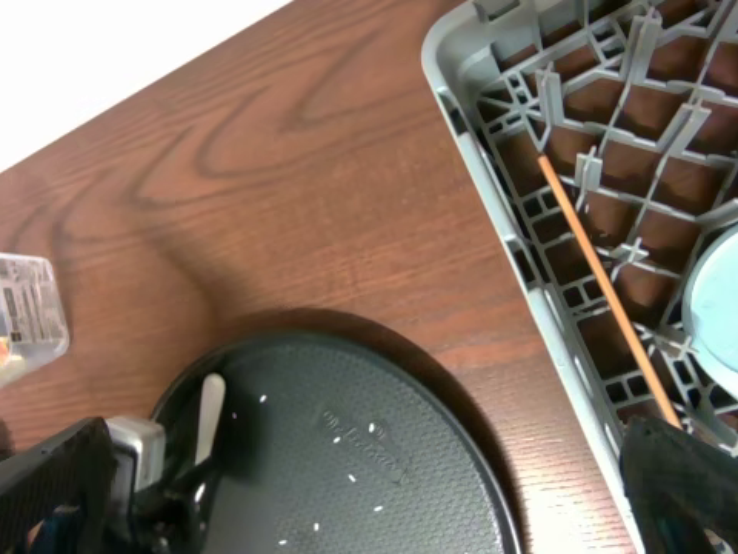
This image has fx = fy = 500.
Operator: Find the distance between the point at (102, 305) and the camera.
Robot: About 52cm
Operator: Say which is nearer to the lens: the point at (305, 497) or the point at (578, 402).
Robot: The point at (578, 402)
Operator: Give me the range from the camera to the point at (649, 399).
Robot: About 31cm
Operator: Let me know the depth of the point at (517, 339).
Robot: About 36cm
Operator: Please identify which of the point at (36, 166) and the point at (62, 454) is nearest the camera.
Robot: The point at (62, 454)
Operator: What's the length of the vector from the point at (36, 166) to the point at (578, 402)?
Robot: About 61cm
